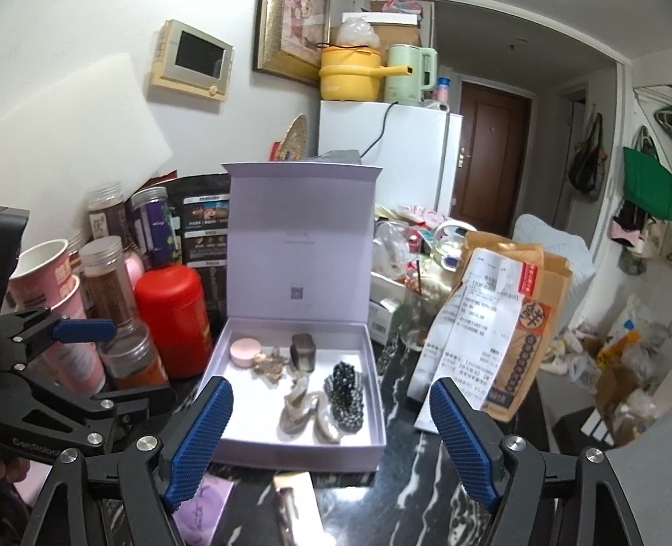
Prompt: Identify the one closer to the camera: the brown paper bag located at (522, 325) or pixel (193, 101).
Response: The brown paper bag located at (522, 325)

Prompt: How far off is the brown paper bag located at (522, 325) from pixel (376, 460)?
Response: 23.4 centimeters

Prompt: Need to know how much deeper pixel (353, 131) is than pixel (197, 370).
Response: 58.2 centimeters

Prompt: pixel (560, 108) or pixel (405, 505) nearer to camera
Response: Pixel (405, 505)

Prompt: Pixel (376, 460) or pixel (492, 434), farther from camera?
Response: Pixel (376, 460)

